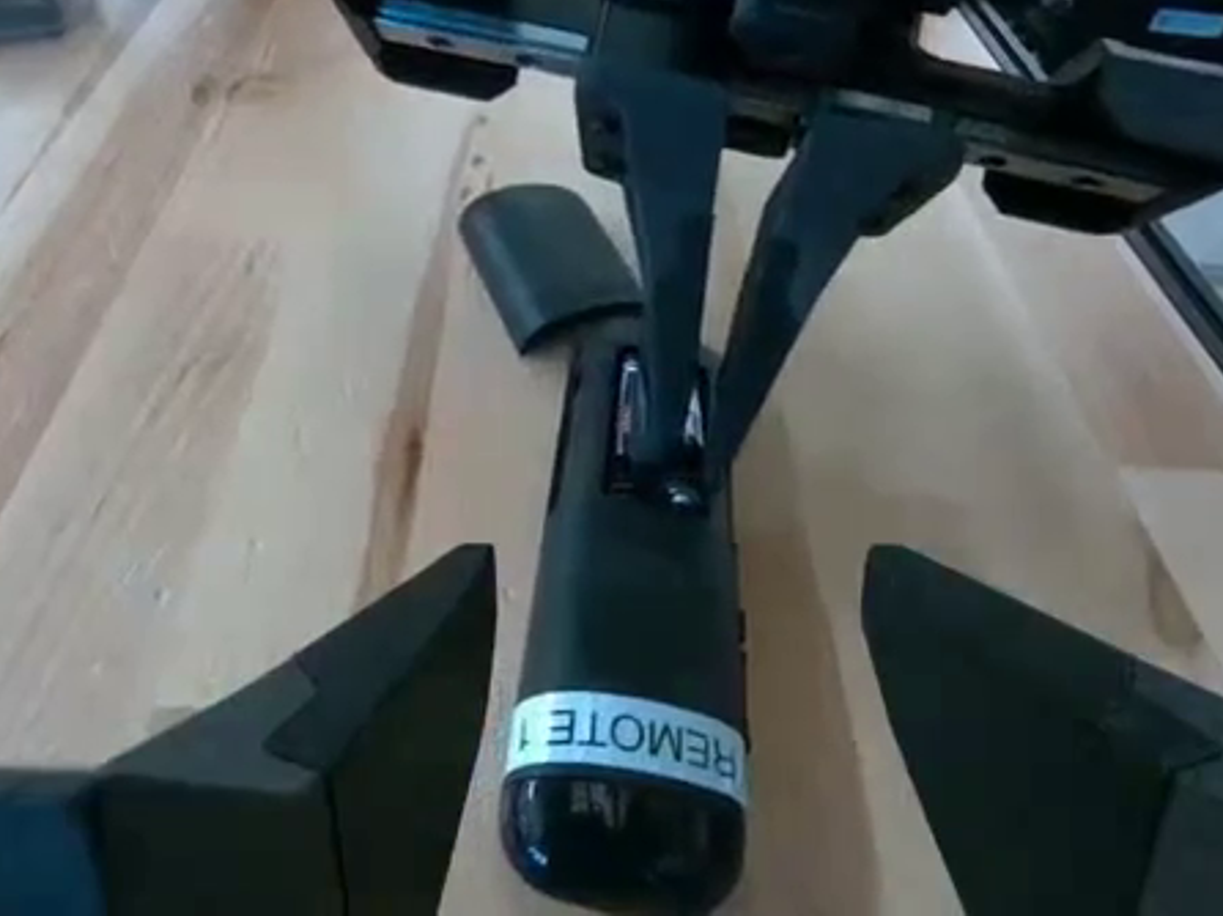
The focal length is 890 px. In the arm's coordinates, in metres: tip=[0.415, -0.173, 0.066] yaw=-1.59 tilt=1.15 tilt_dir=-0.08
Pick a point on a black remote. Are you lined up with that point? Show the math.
Black remote: at (632, 626)
Spot straight below the gripper: (632, 731)
Offset right in the picture ≈ 0.001 m
Offset up in the picture ≈ 0.020 m
Picture right, in the arm's axes = (cos(yaw), sin(yaw)) = (cos(-1.59), sin(-1.59)) = (-0.019, -1.000)
Picture up, in the arm's axes = (-sin(yaw), cos(yaw)) = (1.000, -0.019)
Move = offset right · picture right + offset up · picture up = 0.001 · (-0.019, -1.000) + 0.020 · (1.000, -0.019) = (0.020, -0.001) m
New position = tip + move = (0.415, -0.173) + (0.020, -0.001) = (0.435, -0.174) m
Distance to move = √(0.020² + (-0.001)²) = 0.02002 m
Lined up (within 0.02 m)? 0.02002 ≥ 0.02, so no
